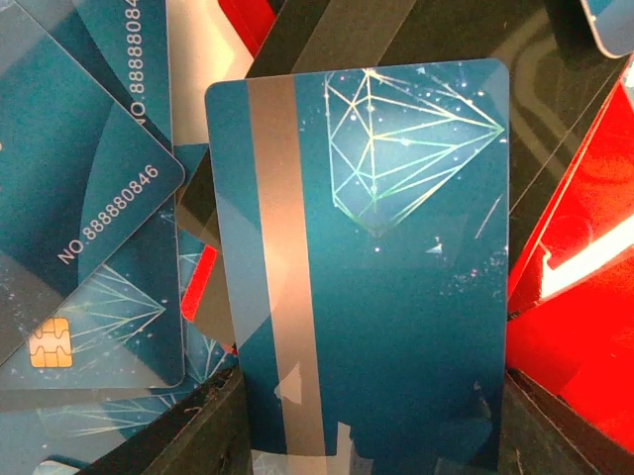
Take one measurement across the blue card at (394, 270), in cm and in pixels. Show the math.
Real size: about 5.3 cm
Edges: (228, 283), (508, 262)
Apparent size = sqrt((508 - 228)^2 + (283 - 262)^2) = 281 px
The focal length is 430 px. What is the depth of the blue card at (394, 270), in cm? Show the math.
Distance = focal length * real size / apparent size = 430 * 5.3 / 281 = 8.1 cm
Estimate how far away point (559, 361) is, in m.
0.091
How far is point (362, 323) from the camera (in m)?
0.082
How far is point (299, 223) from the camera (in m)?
0.080
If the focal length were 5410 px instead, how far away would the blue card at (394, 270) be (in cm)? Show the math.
Distance = focal length * real size / apparent size = 5410 * 5.3 / 281 = 102.0 cm
